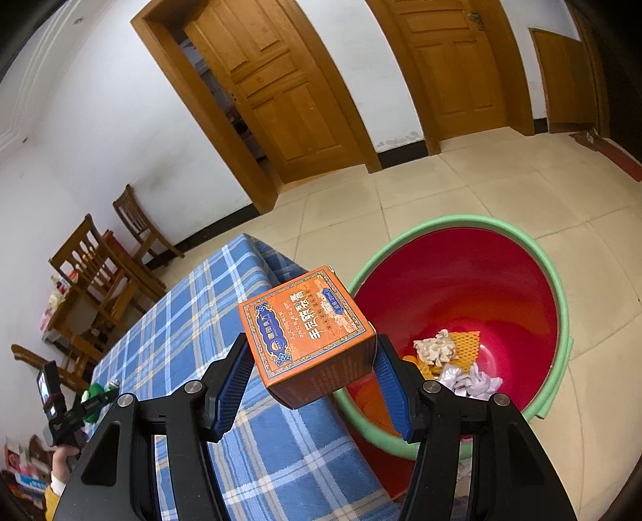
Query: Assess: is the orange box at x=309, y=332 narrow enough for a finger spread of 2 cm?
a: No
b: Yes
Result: a
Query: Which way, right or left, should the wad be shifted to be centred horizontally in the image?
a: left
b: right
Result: a
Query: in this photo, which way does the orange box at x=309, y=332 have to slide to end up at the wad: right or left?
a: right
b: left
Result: a
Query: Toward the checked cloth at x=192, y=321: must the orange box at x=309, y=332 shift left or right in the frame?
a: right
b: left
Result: b
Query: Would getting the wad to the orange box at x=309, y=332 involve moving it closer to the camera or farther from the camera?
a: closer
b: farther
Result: a
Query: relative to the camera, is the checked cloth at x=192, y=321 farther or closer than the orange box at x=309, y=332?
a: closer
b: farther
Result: b
